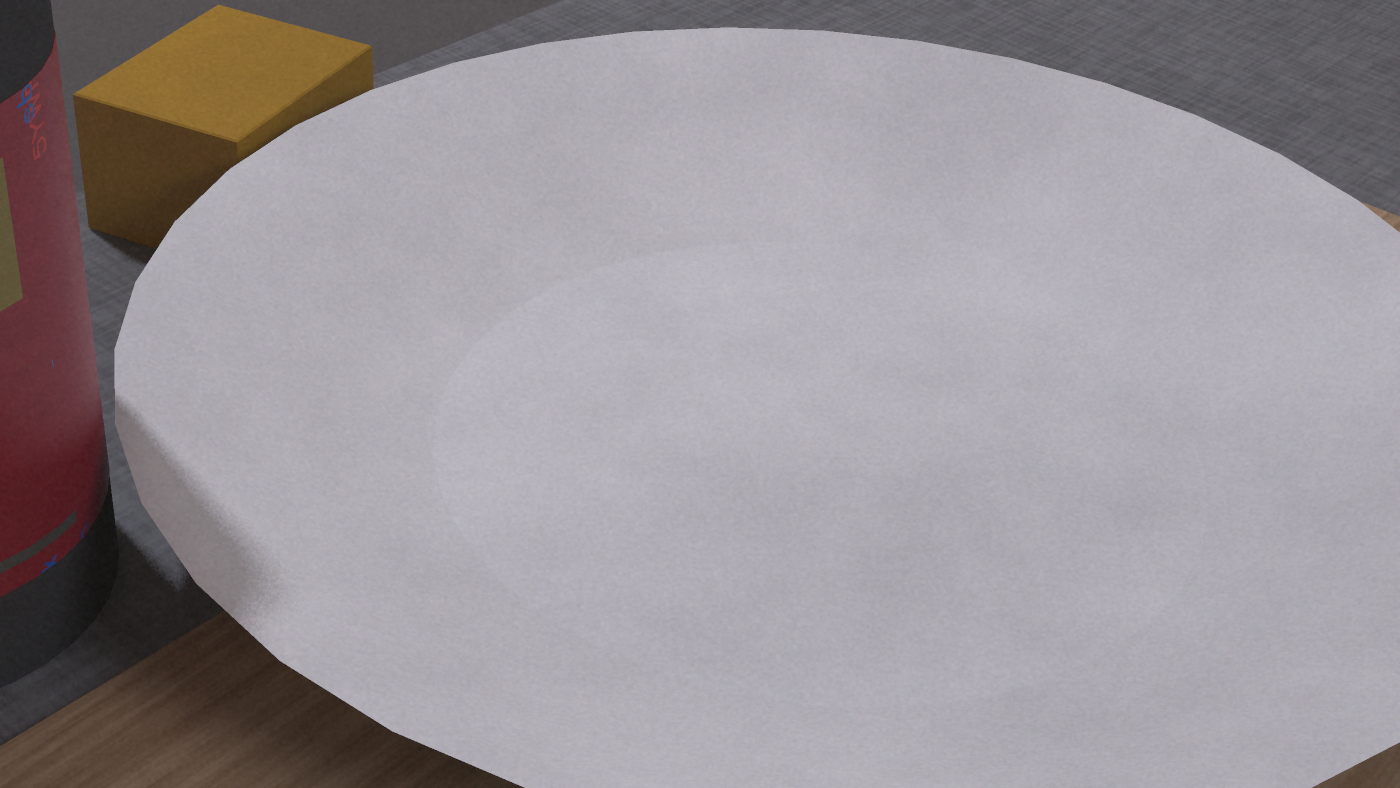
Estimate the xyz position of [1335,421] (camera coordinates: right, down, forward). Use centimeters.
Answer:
(9.9, 0.4, 33.0)

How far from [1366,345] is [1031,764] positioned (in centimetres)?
11.5

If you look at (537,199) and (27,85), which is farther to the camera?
(537,199)

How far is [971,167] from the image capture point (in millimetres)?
390

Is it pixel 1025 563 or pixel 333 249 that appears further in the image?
pixel 333 249

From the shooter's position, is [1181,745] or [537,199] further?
[537,199]

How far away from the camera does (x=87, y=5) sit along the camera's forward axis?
1954mm

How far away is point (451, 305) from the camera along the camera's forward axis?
13.86 inches

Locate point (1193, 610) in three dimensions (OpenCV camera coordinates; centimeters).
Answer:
(7.0, 3.1, 30.1)

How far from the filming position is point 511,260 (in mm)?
365

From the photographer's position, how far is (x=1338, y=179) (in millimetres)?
424

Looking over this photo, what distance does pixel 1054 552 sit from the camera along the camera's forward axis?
312 mm

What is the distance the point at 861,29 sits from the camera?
468 millimetres

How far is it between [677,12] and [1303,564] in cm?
21.8

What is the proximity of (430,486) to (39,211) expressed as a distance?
3.12 inches

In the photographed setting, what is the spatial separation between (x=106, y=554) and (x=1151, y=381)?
169 millimetres

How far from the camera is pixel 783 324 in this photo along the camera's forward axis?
35.9cm
